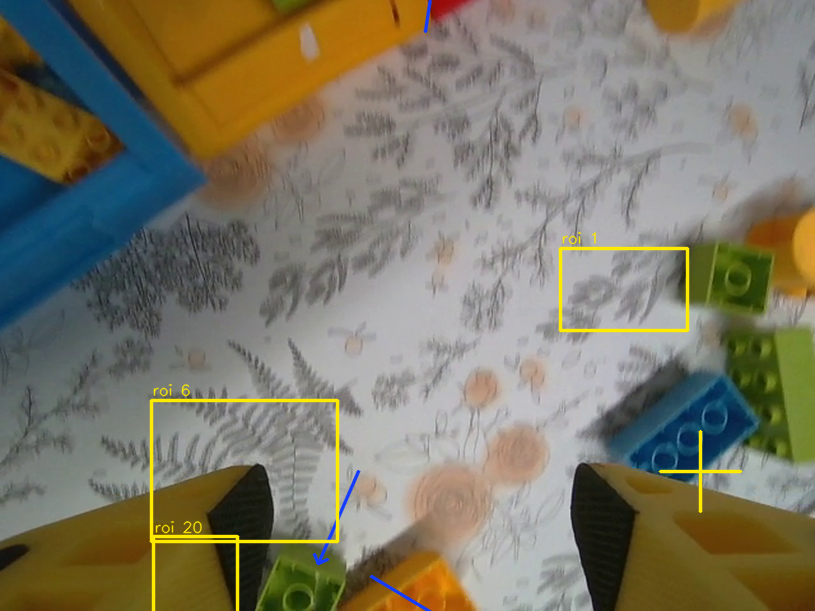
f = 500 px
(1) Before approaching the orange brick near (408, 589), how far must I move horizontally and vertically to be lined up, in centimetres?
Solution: left: 0.4 cm / down: 13.9 cm
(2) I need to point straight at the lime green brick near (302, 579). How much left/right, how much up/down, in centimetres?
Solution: left: 5.0 cm / down: 13.0 cm
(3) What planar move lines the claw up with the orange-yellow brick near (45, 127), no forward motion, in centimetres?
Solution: left: 15.7 cm / up: 4.9 cm
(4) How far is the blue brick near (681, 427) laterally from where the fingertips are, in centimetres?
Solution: right: 12.5 cm
